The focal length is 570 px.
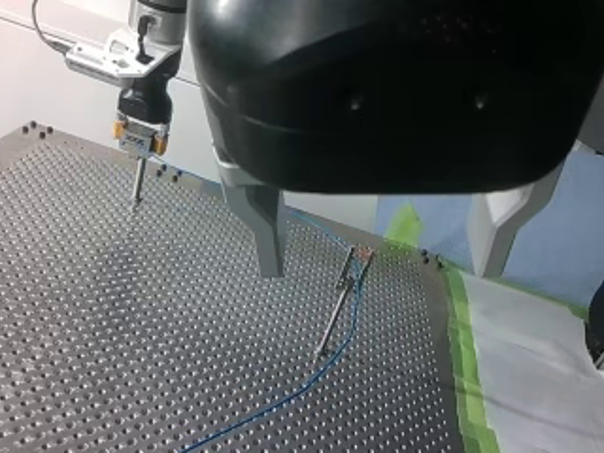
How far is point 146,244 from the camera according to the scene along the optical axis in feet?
2.83

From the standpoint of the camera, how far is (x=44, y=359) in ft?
2.05

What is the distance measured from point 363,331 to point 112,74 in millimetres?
484

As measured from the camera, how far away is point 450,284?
1047 millimetres

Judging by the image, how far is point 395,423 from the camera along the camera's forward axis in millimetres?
693

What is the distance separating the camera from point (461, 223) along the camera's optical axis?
1.34 metres

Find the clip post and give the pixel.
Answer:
[340,306]

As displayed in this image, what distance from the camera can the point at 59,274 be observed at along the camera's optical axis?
0.75 m

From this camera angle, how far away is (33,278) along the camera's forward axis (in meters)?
0.73

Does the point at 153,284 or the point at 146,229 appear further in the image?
the point at 146,229

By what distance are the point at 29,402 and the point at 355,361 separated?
0.40m

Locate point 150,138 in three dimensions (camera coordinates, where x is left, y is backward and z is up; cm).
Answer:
(22.5, -87.2, 13.0)

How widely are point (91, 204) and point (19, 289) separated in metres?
0.24

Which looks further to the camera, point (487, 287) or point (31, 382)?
point (487, 287)

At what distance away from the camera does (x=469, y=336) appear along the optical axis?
2.996 ft

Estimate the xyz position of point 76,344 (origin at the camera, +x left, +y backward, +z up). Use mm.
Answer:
(252, -657, -133)

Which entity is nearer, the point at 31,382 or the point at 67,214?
the point at 31,382

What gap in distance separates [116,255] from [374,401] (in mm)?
408
